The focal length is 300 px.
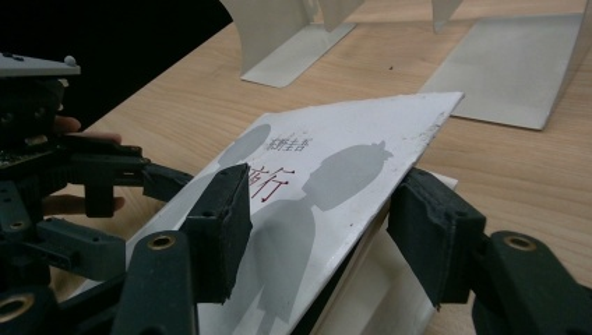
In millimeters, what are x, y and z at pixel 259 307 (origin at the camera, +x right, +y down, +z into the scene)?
(-9, 35, 75)

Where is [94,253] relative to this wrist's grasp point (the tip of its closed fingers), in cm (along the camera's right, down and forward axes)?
(-9.5, 2.8, 1.7)

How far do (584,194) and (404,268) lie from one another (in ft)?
0.294

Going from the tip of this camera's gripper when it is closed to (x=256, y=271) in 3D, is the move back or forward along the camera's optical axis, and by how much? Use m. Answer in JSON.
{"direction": "back", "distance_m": 0.026}

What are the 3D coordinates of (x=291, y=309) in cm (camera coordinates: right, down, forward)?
(-0.1, 3.3, 7.1)

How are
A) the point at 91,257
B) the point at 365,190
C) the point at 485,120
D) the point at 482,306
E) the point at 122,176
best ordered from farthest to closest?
the point at 122,176, the point at 485,120, the point at 91,257, the point at 365,190, the point at 482,306

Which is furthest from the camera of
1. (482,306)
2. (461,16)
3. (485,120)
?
(461,16)

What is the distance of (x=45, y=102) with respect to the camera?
0.662 ft

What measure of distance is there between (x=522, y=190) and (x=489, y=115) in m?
0.058

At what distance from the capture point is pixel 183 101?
0.399 metres

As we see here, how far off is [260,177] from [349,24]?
11.77 inches

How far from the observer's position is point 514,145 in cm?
17.0

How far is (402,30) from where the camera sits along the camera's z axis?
0.306 metres

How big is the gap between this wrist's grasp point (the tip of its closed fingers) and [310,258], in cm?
3.7

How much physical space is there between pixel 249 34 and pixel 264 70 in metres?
0.046

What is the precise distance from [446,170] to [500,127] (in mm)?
45

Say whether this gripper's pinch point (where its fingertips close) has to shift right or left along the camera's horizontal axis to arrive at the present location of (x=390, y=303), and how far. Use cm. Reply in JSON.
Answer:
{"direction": "right", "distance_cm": 3.5}

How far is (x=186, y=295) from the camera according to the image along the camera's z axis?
50mm

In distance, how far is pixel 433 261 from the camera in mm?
74

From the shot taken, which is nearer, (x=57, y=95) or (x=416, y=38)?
(x=57, y=95)

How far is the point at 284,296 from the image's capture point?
7.5 cm

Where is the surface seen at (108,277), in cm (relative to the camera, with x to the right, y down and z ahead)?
(-8.4, 4.9, 13.5)

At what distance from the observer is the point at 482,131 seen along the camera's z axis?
184mm

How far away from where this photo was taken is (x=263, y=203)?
0.373 feet

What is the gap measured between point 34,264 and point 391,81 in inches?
10.16

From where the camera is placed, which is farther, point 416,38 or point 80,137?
point 416,38

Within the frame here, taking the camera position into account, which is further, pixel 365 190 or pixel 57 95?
pixel 57 95
